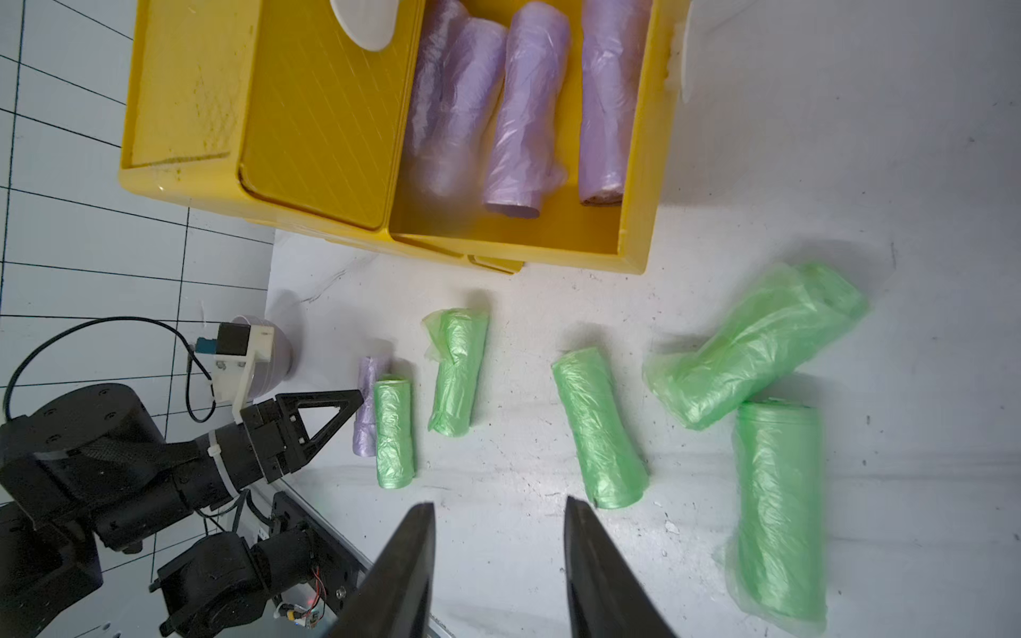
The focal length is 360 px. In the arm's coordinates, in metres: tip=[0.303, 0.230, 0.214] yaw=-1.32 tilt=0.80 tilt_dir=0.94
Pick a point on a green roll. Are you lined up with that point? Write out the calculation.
Green roll: pixel (614, 475)
Where the gripper would land if lowered straight down: (650, 425)
Offset right in the picture ≈ -0.019 m
Offset up in the picture ≈ -0.028 m
Picture right, in the arm's axes = (cos(yaw), sin(yaw)) = (cos(-1.32), sin(-1.32)) = (0.248, -0.969)
Picture up, in the arm's axes = (-sin(yaw), cos(yaw)) = (0.969, 0.248)
Move = offset right × picture right + offset up × picture up = -0.019 × (0.248, -0.969) + (-0.028) × (0.969, 0.248) = (-0.032, 0.011) m
Goal = tip + move = (0.303, 0.230) + (-0.032, 0.011) = (0.271, 0.241) m
Length of the move = √((-0.032)² + 0.011²) = 0.034 m
Lined up (within 0.02 m)? 0.034 ≥ 0.02, so no
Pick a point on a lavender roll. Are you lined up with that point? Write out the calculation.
Lavender roll: pixel (374, 366)
Where the gripper would land if lowered straight down: (650, 425)
Offset right in the picture ≈ -0.285 m
Offset up in the picture ≈ 0.038 m
Picture right, in the arm's axes = (cos(yaw), sin(yaw)) = (cos(-1.32), sin(-1.32)) = (0.248, -0.969)
Picture up, in the arm's axes = (-sin(yaw), cos(yaw)) = (0.969, 0.248)
Move = offset right × picture right + offset up × picture up = -0.285 × (0.248, -0.969) + 0.038 × (0.969, 0.248) = (-0.034, 0.286) m
Goal = tip + move = (0.303, 0.230) + (-0.034, 0.286) = (0.269, 0.516) m
Length of the move = √((-0.034)² + 0.286²) = 0.288 m
Lined up (within 0.02 m)? 0.288 ≥ 0.02, so no
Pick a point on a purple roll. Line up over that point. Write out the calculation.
Purple roll: pixel (526, 174)
Where the gripper would land if lowered straight down: (650, 425)
Offset right in the picture ≈ -0.038 m
Offset up in the picture ≈ 0.140 m
Picture right, in the arm's axes = (cos(yaw), sin(yaw)) = (cos(-1.32), sin(-1.32)) = (0.248, -0.969)
Picture up, in the arm's axes = (-sin(yaw), cos(yaw)) = (0.969, 0.248)
Move = offset right × picture right + offset up × picture up = -0.038 × (0.248, -0.969) + 0.140 × (0.969, 0.248) = (0.126, 0.072) m
Goal = tip + move = (0.303, 0.230) + (0.126, 0.072) = (0.429, 0.302) m
Length of the move = √(0.126² + 0.072²) = 0.145 m
Lined up before the move (within 0.02 m)? 0.145 ≥ 0.02, so no
